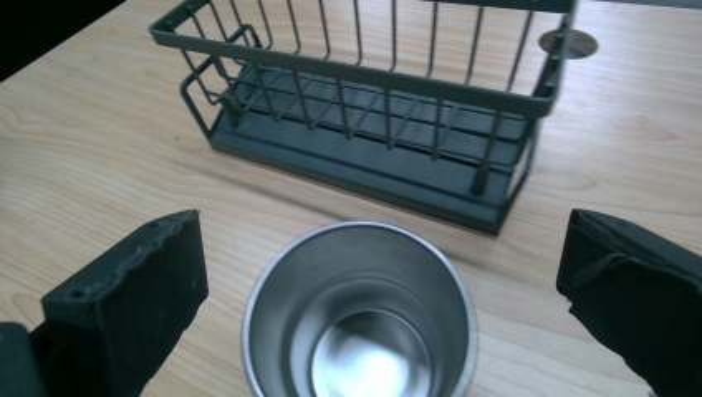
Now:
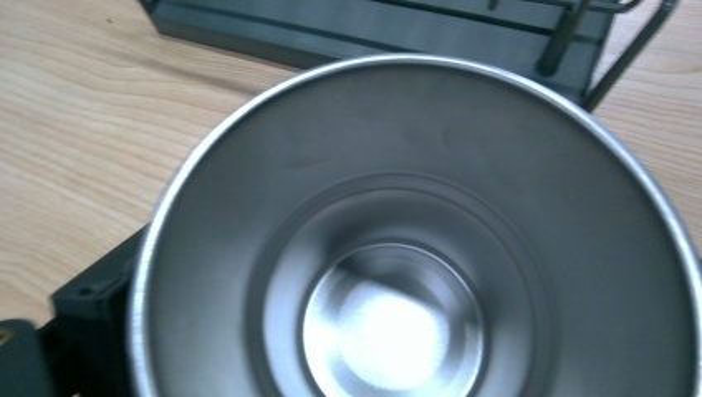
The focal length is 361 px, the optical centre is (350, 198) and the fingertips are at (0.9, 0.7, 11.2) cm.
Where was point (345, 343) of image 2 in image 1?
[339, 377]
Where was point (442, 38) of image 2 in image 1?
[411, 167]
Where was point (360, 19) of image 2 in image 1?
[355, 152]
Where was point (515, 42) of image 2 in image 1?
[457, 171]
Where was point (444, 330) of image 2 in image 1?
[405, 369]
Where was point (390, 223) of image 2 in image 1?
[368, 297]
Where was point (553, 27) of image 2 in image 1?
[478, 162]
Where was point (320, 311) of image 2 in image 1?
[324, 356]
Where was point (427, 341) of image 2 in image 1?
[393, 377]
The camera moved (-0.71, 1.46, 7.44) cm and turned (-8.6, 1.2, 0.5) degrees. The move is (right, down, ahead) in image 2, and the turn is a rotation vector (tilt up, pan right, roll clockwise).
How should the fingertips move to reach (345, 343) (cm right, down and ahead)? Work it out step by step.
Same point in image 1: (339, 377)
Lens distortion: small
Corrected for the turn = (339, 377) rotated by (8.6, -1.2, -0.5) degrees = (334, 314)
Shift in y = 314 - 343 = -29 px
Pixels from centre = 314 - 198 = 116 px
Depth = (focal length * move down - pixels from centre * move ahead) / shift = (361 * 1.46 - 116 * 7.44) / (-29) = (527.06 - 863.04) / (-29) = -335.98 / (-29) = 11.6 cm
Right of the camera = (x - centre x) * depth / focal length = (345 - 350) * 11.6 / 361 = -0.2 cm
Down from the camera = (y - centre y) * depth / focal length = (343 - 198) * 11.6 / 361 = 4.7 cm
Offset = (right, down, depth) - fingertips = (-0.2, 4.7, 11.6) - (0.9, 0.7, 11.2) = (-1.1, 4.0, 0.4) cm
Between the fingers? no
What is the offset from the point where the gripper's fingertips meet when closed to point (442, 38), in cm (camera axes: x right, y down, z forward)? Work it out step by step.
Same point in image 1: (411, 167)
Lens distortion: small
Corrected for the turn = (411, 167) rotated by (8.6, -1.2, -0.5) degrees = (404, 111)
Shift in y = 111 - 38 = 73 px
Pixels from centre = 111 - 198 = -87 px
Depth = (focal length * move down - pixels from centre * move ahead) / shift = (361 * 1.46 - (-87) * 7.44) / 73 = (527.06 - (-647.28)) / 73 = 1174.34 / 73 = 16.1 cm
Right of the camera = (x - centre x) * depth / focal length = (442 - 350) * 16.1 / 361 = 4.1 cm
Down from the camera = (y - centre y) * depth / focal length = (38 - 198) * 16.1 / 361 = -7.1 cm
Offset = (right, down, depth) - fingertips = (4.1, -7.1, 16.1) - (0.9, 0.7, 11.2) = (3.2, -7.8, 4.9) cm
Between the fingers? no
